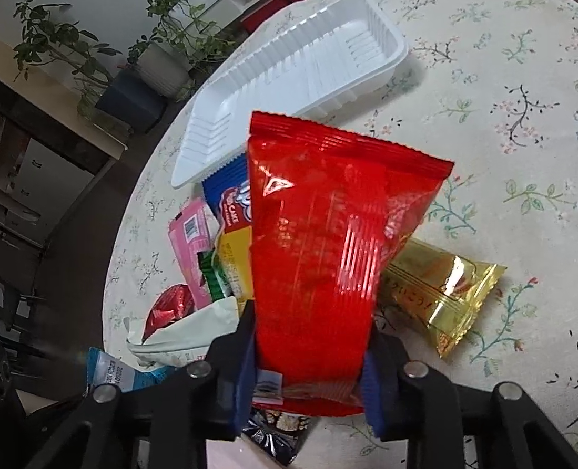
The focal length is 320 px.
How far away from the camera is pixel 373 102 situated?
248mm

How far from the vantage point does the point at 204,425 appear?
6.7 cm

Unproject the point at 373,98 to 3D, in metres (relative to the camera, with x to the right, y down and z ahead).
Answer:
(0.070, -0.115, 0.249)

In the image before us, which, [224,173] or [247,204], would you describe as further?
[224,173]

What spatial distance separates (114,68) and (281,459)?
9.202 feet

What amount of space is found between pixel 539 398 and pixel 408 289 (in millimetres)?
87

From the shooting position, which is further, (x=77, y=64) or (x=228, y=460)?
(x=77, y=64)

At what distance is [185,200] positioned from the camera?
378mm

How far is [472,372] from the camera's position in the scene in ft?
0.409

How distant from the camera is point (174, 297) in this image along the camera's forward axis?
0.273 meters

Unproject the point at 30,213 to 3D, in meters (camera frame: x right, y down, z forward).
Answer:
(-3.770, -0.281, 3.558)

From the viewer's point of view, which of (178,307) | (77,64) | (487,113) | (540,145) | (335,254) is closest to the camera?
(335,254)

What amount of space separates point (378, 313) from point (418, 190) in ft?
0.299

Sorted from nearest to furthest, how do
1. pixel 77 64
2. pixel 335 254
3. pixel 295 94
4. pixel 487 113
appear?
pixel 335 254
pixel 487 113
pixel 295 94
pixel 77 64

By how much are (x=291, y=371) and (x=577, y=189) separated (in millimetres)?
170

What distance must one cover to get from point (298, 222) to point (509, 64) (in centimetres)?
21.7

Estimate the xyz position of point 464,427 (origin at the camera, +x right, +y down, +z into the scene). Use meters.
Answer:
(0.043, 0.049, 0.062)

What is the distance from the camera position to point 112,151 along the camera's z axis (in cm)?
274.6

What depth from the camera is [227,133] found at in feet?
1.250

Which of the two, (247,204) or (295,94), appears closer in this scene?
(247,204)

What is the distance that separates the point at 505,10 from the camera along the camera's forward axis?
0.630 feet

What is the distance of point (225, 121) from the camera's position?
1.327ft

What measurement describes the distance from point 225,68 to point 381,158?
52.9 centimetres
